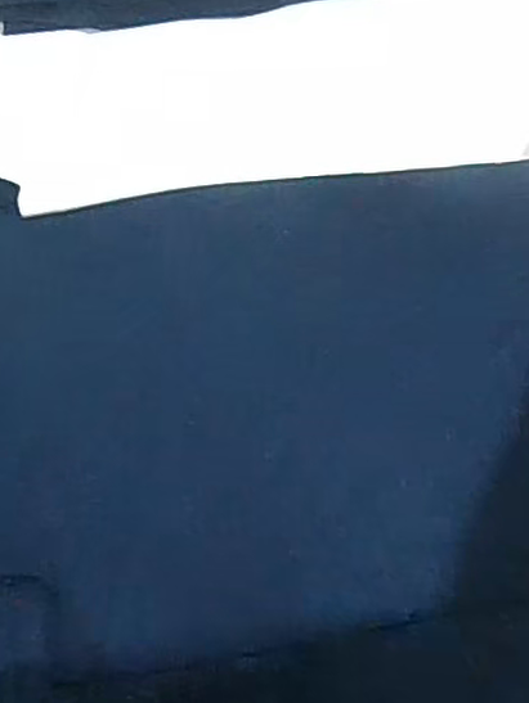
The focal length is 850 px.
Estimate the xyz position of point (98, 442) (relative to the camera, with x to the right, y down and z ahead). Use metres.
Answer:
(-0.120, 0.064, 0.624)

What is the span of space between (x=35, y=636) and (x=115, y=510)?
9.6 cm

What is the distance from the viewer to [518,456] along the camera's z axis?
0.614 m

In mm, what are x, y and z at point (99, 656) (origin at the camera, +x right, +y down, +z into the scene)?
(-115, 205, 619)

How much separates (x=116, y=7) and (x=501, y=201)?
30.5cm

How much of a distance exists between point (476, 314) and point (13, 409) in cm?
33.1

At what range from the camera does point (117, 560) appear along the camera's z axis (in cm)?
62.8

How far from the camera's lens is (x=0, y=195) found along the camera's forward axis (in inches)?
22.24

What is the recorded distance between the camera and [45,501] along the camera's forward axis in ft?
2.011

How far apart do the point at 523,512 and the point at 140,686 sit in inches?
11.15

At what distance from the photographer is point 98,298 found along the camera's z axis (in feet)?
1.999

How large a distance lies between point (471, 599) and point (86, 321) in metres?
0.318

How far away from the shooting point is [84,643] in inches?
24.31

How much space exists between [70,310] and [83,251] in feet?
0.143

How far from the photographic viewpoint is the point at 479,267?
608mm

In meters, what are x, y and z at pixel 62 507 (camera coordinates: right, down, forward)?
(-0.144, 0.108, 0.617)

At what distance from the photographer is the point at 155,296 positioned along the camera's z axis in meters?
0.622

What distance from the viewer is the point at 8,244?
1.885 ft
